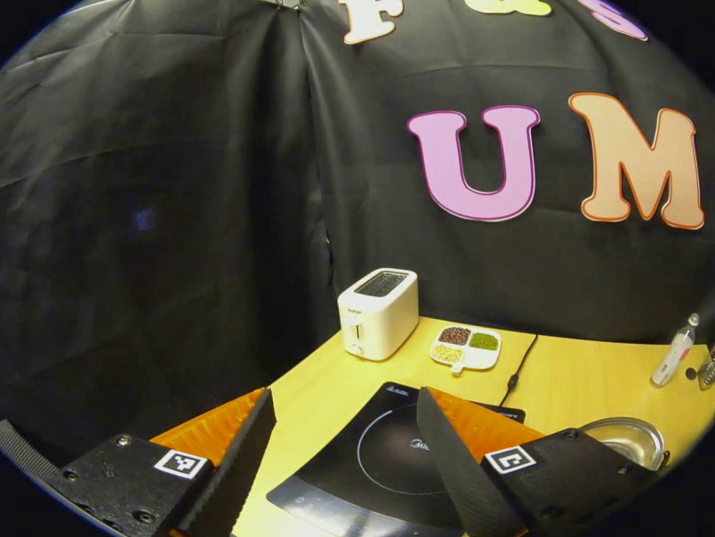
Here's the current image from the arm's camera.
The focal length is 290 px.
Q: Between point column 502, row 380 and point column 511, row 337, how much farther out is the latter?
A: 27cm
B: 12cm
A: B: 12cm
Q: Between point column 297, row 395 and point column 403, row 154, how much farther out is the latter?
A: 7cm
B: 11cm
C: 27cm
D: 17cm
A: D: 17cm
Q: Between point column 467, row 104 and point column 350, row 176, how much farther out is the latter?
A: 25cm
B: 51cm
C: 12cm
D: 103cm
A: A: 25cm
